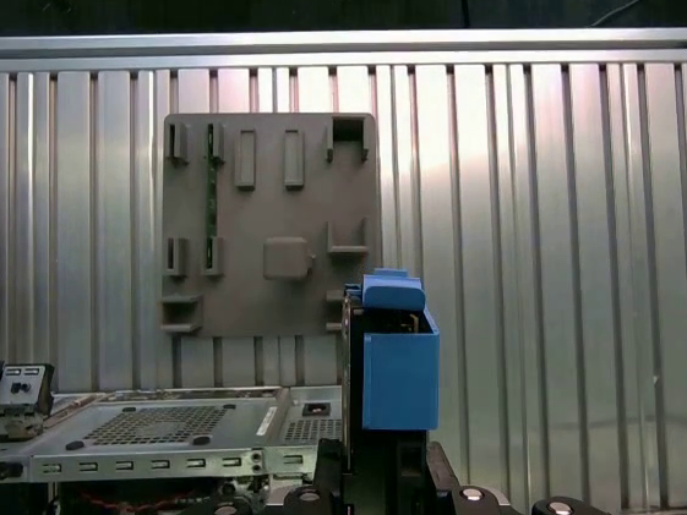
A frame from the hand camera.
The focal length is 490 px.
[request] What's the distance to the point at (319,198) from the camera position?
[reply] The depth is 0.468 m.
[request] Tell me how much more distant the point at (502,423) is than the point at (370,487).
[reply] Just about 0.344 m.
[request] What is the true 3D distance from the point at (491,62) to the point at (360,509)?
[reply] 0.470 m
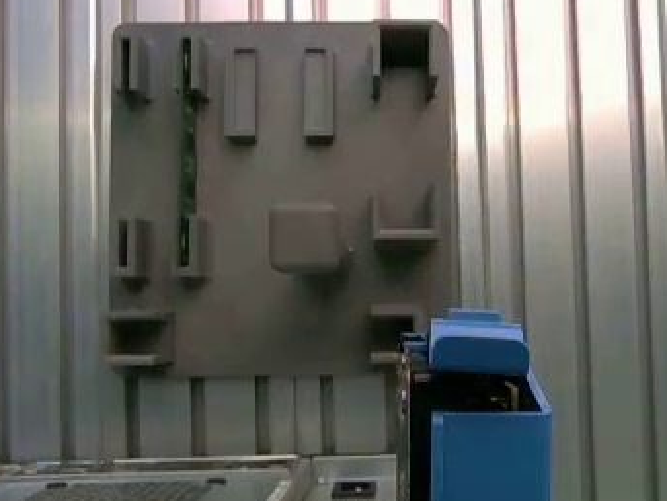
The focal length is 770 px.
[request] What's the distance to the point at (285,277) from the camera position?
[reply] The depth is 0.470 m.
[request] What is the true 3D distance from the point at (131,26) to the point at (258,106)?
[reply] 0.092 m
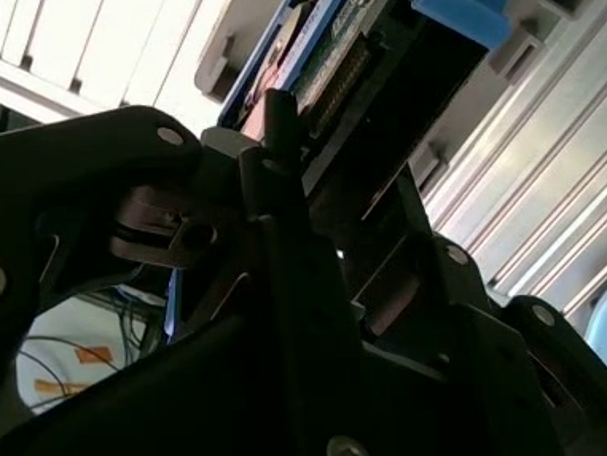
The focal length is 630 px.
[request] What's the distance to the point at (442,13) from the camera position?
[reply] The depth is 0.117 m.
[request] What is the true 3D distance from the point at (59,174) to the point at (212,219)?
[reply] 0.030 m
